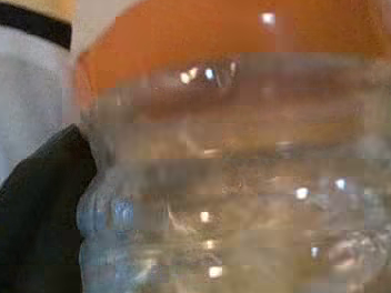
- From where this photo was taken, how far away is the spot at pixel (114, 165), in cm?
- 7.3 cm.
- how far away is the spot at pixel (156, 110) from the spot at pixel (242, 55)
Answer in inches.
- 0.6 in.
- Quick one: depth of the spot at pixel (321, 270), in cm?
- 6.2 cm.
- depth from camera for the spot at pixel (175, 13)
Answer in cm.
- 6.6 cm.
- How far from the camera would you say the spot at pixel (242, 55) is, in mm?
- 64 mm.
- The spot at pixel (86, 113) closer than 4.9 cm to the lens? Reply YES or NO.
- NO.
